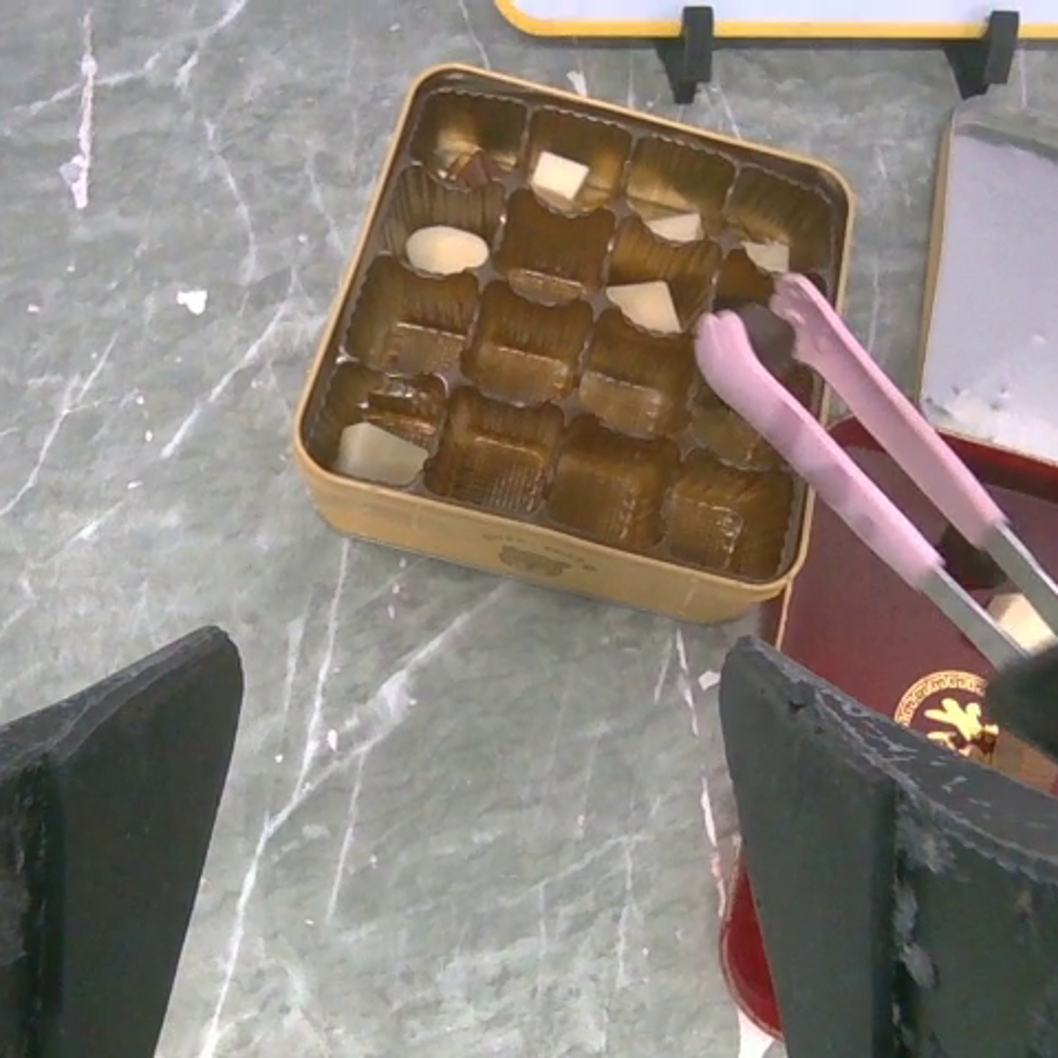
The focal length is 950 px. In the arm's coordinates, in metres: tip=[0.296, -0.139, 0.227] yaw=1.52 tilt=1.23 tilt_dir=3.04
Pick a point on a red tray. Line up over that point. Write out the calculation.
Red tray: at (865, 633)
Going straight down, the gripper lands at: (408, 771)
Offset right in the image ≈ 0.179 m
Offset up in the image ≈ 0.057 m
Image right, in the arm's axes = (cos(yaw), sin(yaw)) = (cos(1.52), sin(1.52)) = (0.051, 0.999)
Image up, in the arm's axes = (-sin(yaw), cos(yaw)) = (-0.999, 0.051)
Move = offset right × image right + offset up × image up = 0.179 × (0.051, 0.999) + 0.057 × (-0.999, 0.051) = (-0.048, 0.182) m
Goal = tip + move = (0.296, -0.139) + (-0.048, 0.182) = (0.248, 0.043) m
Length of the move = √((-0.048)² + 0.182²) = 0.188 m
Lined up before the move (within 0.02 m)? 0.188 ≥ 0.02, so no
